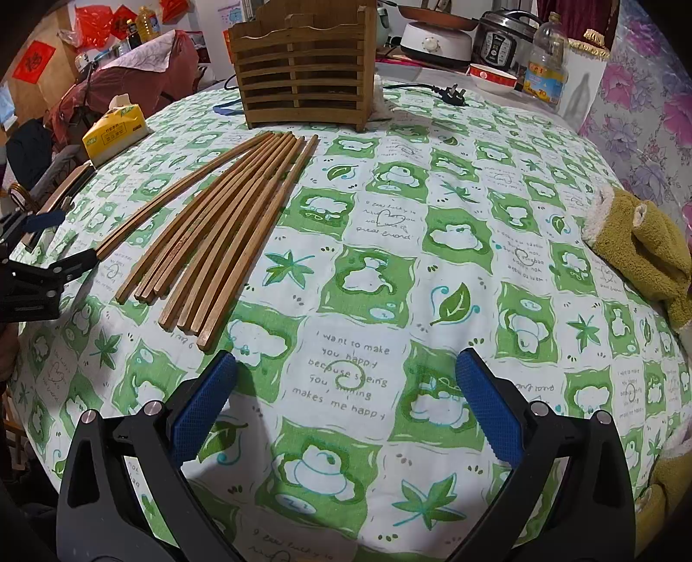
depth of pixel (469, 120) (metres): 0.28
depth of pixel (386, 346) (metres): 0.12
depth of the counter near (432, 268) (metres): 0.14
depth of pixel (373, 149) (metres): 0.22
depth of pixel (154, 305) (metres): 0.13
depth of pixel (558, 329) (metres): 0.11
